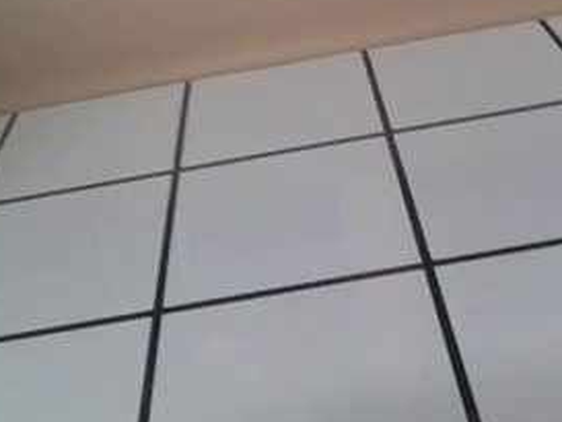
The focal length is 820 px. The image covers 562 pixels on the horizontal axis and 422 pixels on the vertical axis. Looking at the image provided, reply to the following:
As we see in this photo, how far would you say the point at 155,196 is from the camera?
0.367 metres

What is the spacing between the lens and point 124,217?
0.358m

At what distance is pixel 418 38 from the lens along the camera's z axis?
494 millimetres

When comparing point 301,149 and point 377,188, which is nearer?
point 377,188

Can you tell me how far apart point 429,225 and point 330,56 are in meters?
0.211

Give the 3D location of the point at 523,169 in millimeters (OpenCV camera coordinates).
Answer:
(101, -17, 331)

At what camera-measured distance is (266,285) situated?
0.985ft

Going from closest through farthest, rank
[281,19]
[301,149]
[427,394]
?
[427,394] < [301,149] < [281,19]

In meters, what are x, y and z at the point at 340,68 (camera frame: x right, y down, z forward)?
(0.033, -0.076, 0.441)

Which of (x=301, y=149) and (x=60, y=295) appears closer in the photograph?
(x=60, y=295)

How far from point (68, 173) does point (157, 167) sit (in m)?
0.046

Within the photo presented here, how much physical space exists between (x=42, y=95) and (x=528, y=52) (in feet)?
0.942

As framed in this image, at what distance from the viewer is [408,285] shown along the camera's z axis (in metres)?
0.285

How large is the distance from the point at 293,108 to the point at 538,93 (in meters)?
0.120

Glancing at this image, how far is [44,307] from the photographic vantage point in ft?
1.031

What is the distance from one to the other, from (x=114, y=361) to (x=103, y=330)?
1.8cm

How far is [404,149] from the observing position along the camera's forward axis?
361 mm

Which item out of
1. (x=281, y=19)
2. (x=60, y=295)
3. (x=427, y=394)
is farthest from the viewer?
(x=281, y=19)

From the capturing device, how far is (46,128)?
445 mm

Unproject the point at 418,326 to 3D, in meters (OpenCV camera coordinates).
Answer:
(0.046, 0.038, 0.267)

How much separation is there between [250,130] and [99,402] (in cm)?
17.4

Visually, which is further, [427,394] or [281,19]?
[281,19]

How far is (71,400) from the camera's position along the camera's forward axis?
0.884ft
